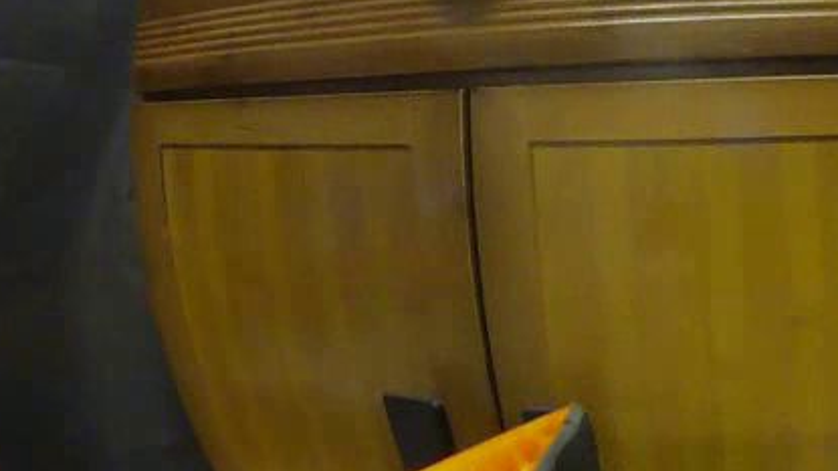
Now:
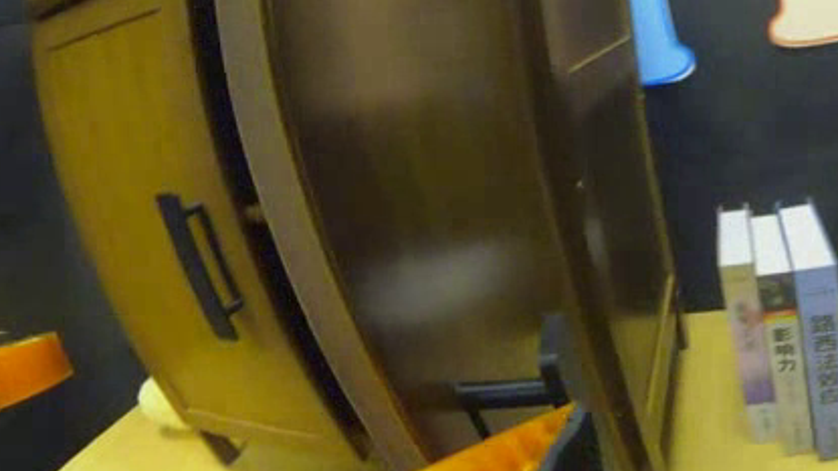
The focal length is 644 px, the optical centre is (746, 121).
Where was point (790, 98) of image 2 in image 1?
out of view
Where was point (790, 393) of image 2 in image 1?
out of view
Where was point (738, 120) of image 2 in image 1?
out of view
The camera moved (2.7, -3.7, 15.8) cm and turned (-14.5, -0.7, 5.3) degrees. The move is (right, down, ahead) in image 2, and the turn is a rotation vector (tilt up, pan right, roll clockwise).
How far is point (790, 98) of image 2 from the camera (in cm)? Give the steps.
Match in image 1: out of view, so can't triangulate
Depth by eye ≈ 96.3 cm
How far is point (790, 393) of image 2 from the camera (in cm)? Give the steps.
Match in image 1: out of view, so can't triangulate
Depth by eye ≈ 52.3 cm
